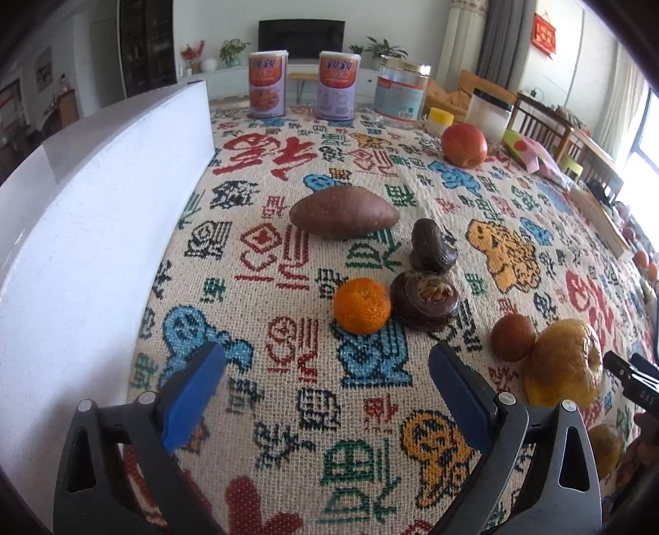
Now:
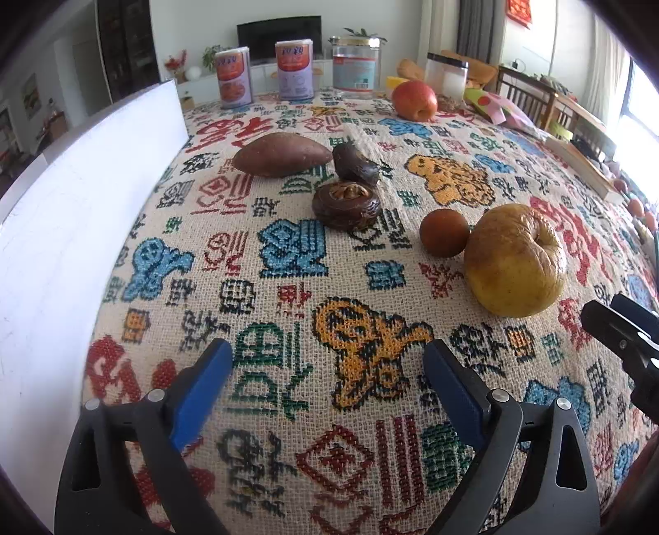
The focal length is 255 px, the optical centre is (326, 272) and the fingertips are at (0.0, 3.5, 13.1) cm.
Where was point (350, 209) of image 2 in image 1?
[439, 315]
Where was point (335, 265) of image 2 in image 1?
[418, 372]
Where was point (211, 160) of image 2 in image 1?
[249, 194]
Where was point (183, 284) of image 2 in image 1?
[246, 387]
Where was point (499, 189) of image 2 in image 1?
[544, 266]
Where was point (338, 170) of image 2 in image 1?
[421, 254]
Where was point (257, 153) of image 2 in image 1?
[325, 212]
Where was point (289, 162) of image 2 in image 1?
[360, 227]
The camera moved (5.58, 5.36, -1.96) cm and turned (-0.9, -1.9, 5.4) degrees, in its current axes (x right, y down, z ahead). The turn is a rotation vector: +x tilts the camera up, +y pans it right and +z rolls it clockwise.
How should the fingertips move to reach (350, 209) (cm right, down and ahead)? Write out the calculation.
Match in image 1: (439, 315)
Lens distortion: too large to triangulate
Estimated depth: about 15.0 cm
Right of the camera = (x - centre x) * depth / focal length = (350 - 326) * 15.0 / 255 = 1.4 cm
Down from the camera = (y - centre y) * depth / focal length = (209 - 272) * 15.0 / 255 = -3.7 cm
From the fingertips = (right, down, depth) - fingertips = (1.4, -3.7, 15.0) - (0.0, 3.5, 13.1) = (1.4, -7.2, 1.9) cm
Between the fingers? no
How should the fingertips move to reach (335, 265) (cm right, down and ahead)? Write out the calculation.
Match in image 1: (418, 372)
Lens distortion: too large to triangulate
Estimated depth: about 14.9 cm
Right of the camera = (x - centre x) * depth / focal length = (335 - 326) * 14.9 / 255 = 0.5 cm
Down from the camera = (y - centre y) * depth / focal length = (265 - 272) * 14.9 / 255 = -0.4 cm
From the fingertips = (right, down, depth) - fingertips = (0.5, -0.4, 14.9) - (0.0, 3.5, 13.1) = (0.5, -3.9, 1.8) cm
Between the fingers? no
